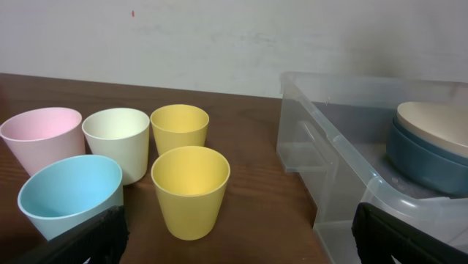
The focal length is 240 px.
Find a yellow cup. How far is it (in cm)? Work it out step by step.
Location: (191, 169)
Opposite edges: (183, 147), (208, 232)
Span in the image = sqrt((208 - 183)^2 + (232 - 147)^2) = 89 px
Physical span: about 9.9 cm
Depth = focal length * physical span / span in the image = 240 * 9.9 / 89 = 26.7 cm
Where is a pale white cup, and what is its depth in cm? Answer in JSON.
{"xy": [115, 127], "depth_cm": 32.4}
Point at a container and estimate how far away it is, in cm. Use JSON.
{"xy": [338, 108], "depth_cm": 40.8}
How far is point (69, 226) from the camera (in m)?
0.184
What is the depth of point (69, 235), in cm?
6.8
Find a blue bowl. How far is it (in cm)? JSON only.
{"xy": [439, 173], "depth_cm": 33.4}
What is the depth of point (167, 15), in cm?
50.9
